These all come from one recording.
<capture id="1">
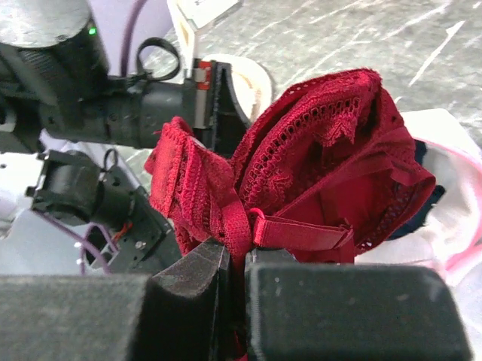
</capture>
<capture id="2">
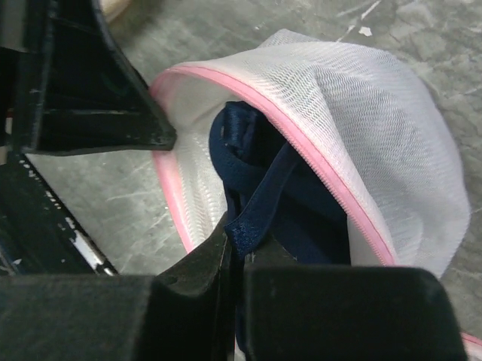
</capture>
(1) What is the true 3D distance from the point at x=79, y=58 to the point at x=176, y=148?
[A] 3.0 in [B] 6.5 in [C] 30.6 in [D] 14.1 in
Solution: [A]
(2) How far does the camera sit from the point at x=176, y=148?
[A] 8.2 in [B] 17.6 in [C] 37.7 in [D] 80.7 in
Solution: [A]
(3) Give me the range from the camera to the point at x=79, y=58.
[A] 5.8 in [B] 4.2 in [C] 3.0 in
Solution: [A]
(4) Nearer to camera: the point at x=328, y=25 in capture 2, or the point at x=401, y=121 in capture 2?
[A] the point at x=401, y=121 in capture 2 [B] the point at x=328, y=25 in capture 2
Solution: [A]
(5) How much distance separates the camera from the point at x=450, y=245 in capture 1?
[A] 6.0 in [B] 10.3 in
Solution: [B]
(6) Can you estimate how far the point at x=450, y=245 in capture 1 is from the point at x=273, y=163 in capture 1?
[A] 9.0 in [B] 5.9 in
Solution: [A]
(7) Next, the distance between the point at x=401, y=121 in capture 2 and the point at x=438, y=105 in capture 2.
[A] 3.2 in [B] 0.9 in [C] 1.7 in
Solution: [A]
